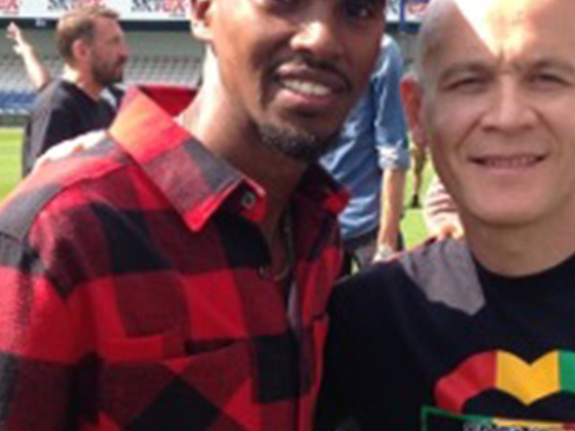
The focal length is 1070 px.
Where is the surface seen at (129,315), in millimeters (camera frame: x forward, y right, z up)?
(1288, -185, -118)

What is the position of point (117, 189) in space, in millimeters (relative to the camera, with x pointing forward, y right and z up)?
(1355, -207, 31)

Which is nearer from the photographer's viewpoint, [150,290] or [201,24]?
[150,290]

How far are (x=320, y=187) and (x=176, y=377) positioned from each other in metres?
0.45

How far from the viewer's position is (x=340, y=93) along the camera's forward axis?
1.50 meters

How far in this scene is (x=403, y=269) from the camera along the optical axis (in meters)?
1.70

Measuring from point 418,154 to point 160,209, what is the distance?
1105 cm

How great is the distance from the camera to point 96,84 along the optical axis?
5.72 meters

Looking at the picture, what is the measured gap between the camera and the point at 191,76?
143 feet

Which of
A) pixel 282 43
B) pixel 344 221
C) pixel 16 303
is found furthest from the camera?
pixel 344 221

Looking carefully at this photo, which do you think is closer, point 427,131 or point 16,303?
point 16,303

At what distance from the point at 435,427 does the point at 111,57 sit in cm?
452

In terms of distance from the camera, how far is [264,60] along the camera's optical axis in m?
1.49

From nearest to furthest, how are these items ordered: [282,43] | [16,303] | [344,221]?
[16,303]
[282,43]
[344,221]

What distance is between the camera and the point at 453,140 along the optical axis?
62.3 inches

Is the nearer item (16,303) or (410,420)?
(16,303)

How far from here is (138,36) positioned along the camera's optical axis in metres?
44.0

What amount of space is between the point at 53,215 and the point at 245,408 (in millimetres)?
339

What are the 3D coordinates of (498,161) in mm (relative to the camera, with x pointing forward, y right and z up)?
(1536, 305, 78)

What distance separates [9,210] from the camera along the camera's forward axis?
129cm

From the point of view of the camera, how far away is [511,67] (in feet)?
5.00

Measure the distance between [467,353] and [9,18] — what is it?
4450 cm

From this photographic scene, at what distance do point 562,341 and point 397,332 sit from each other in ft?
0.87
